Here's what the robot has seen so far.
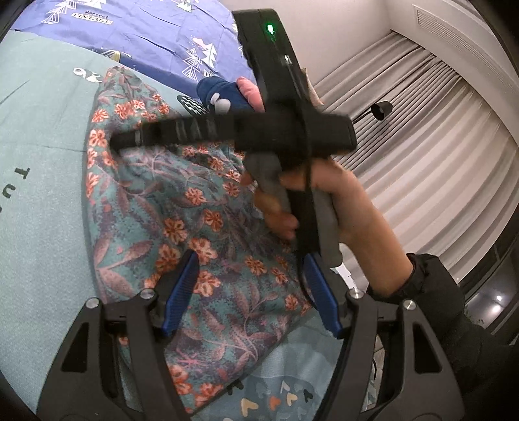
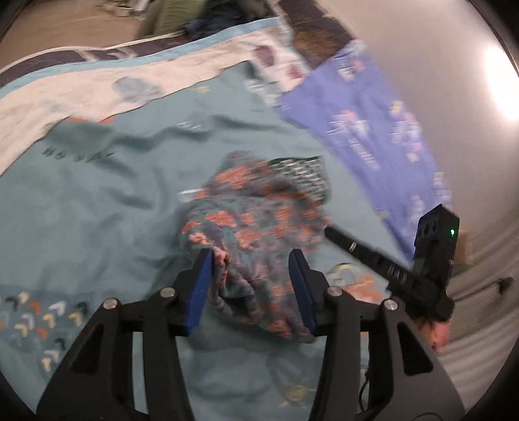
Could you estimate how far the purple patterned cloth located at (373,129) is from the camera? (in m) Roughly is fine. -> Approximately 0.78 m.
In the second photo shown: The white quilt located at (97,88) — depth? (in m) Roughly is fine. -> Approximately 0.20 m.
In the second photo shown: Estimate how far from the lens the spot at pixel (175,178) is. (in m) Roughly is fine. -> Approximately 0.24 m.
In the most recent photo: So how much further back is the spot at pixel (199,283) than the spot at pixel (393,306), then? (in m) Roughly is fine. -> Approximately 0.03 m.
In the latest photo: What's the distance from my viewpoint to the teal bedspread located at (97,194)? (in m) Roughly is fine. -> Approximately 0.16 m.
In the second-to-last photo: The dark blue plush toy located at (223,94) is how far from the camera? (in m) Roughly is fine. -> Approximately 0.36 m.
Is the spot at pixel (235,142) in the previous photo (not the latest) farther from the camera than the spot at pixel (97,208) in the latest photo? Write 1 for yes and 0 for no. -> 0
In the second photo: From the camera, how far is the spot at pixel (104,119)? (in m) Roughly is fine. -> Approximately 0.19 m.
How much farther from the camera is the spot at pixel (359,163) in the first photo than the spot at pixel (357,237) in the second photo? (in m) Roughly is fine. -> 0.89 m.
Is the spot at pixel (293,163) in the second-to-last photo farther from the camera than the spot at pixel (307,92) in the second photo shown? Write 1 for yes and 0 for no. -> 0
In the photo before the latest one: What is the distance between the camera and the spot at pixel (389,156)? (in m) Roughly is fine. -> Approximately 1.15 m.
